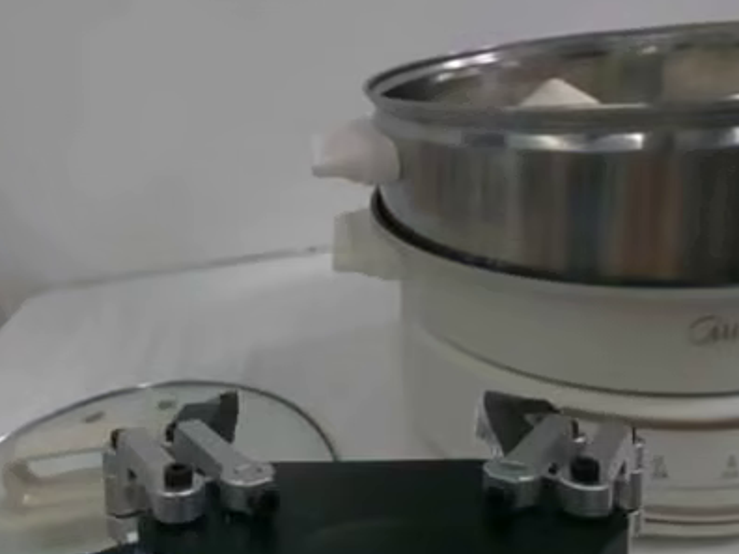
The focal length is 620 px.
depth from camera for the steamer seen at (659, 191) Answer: Around 9.4 inches.
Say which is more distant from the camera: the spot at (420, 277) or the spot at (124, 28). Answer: That would be the spot at (124, 28).
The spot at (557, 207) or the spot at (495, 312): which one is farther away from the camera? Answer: The more distant is the spot at (495, 312).
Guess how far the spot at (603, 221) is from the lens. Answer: Close to 9.8 inches.
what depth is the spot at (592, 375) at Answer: 11.3 inches or so.
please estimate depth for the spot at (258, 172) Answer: 26.0 inches or so.
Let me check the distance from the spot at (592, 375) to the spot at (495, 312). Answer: The distance is about 2.0 inches.
